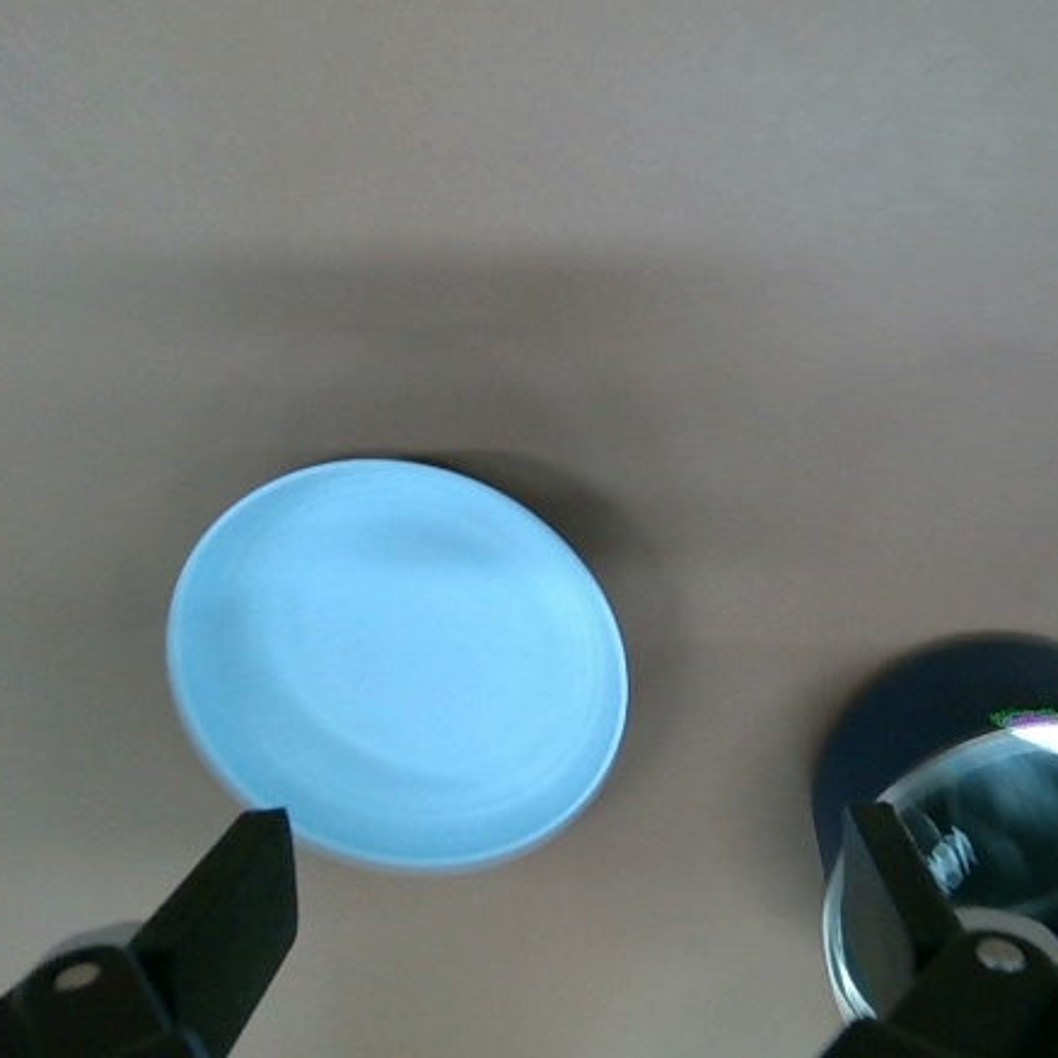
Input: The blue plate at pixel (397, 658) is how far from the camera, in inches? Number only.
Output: 17
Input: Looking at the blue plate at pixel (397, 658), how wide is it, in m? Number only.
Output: 0.20
